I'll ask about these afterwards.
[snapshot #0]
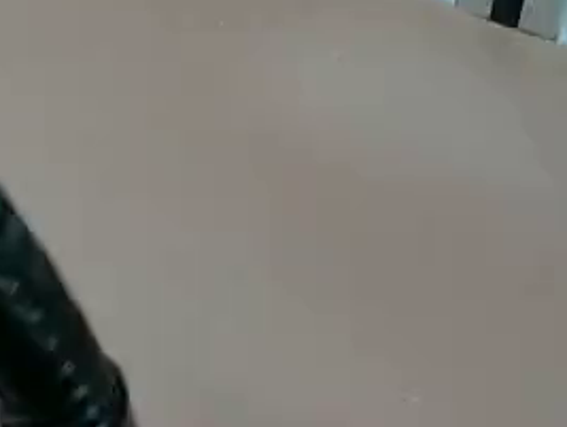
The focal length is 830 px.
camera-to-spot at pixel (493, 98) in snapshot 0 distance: 27.7cm.
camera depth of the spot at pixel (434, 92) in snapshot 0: 28.1cm.
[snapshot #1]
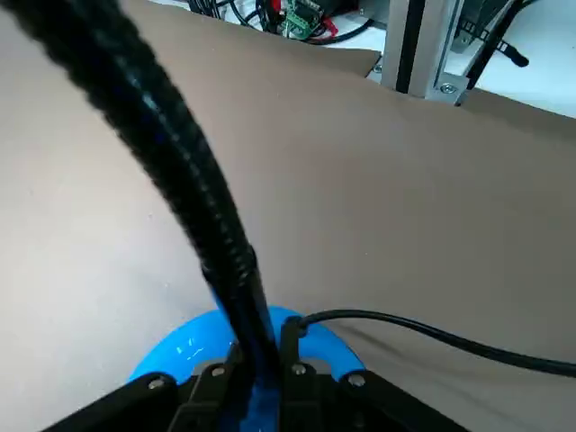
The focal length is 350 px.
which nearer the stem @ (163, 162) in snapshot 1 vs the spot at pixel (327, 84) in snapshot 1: The stem @ (163, 162) in snapshot 1.
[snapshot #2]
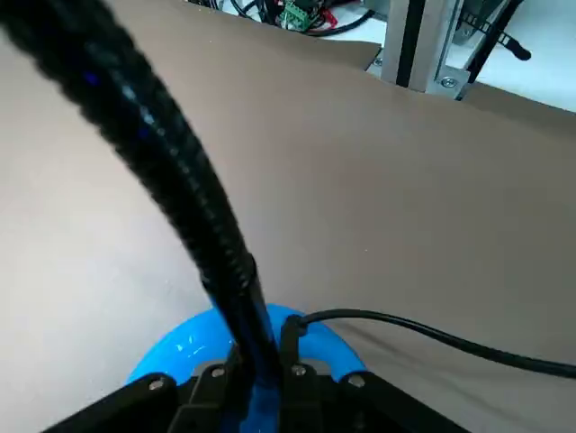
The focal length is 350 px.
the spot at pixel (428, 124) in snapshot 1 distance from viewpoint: 26.0cm.
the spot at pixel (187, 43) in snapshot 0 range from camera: 30.4cm.
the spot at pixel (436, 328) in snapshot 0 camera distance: 22.6cm.
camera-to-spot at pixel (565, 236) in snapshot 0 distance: 24.3cm.
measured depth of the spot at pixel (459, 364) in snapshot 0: 21.9cm.
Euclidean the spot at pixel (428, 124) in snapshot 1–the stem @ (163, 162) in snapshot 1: 24.8cm.
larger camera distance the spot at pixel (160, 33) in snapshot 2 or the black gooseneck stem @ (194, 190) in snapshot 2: The spot at pixel (160, 33) in snapshot 2.
